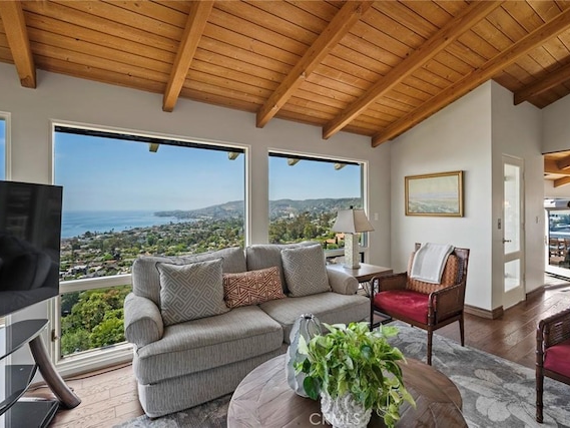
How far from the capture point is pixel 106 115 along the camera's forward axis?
2647 millimetres

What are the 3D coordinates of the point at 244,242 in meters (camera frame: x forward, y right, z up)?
(3.43, -0.46, -0.33)

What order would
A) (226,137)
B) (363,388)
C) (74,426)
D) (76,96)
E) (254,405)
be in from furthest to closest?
(226,137), (76,96), (74,426), (254,405), (363,388)

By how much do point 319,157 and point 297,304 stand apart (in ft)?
7.09

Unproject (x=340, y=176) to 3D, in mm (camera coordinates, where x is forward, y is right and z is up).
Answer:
(4309, 822, 550)

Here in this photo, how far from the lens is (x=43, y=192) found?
195 centimetres

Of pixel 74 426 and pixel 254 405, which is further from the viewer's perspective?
pixel 74 426

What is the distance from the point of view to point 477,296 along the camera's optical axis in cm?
362

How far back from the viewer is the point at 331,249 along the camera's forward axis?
4150mm

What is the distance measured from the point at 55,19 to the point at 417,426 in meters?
3.13

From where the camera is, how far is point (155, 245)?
117 inches

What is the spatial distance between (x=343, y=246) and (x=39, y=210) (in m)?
3.40

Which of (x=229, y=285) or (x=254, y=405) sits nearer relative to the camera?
(x=254, y=405)

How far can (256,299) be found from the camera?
2667mm

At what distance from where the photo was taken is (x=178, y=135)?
2991 millimetres

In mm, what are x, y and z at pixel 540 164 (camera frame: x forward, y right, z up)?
(4378, 3932, 755)

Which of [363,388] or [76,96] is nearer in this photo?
[363,388]

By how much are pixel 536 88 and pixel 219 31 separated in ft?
13.2

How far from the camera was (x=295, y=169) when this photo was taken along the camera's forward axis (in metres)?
3.88

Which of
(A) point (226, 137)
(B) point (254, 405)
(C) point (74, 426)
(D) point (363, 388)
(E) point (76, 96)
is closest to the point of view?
(D) point (363, 388)

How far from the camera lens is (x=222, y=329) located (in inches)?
84.2

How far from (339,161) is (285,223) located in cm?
131

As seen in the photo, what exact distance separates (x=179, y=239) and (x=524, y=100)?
4.77 metres
